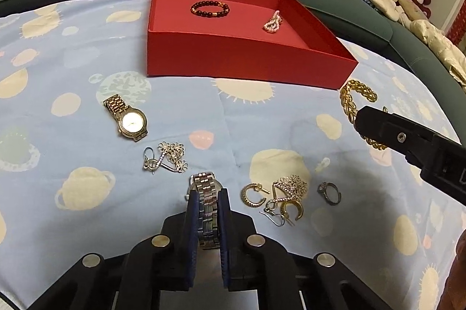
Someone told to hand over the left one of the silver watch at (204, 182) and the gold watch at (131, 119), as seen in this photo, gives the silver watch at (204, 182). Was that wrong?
Yes.
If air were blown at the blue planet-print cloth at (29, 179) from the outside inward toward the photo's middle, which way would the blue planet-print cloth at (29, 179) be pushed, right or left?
Right.
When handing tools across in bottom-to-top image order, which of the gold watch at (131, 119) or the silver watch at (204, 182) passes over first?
The silver watch.
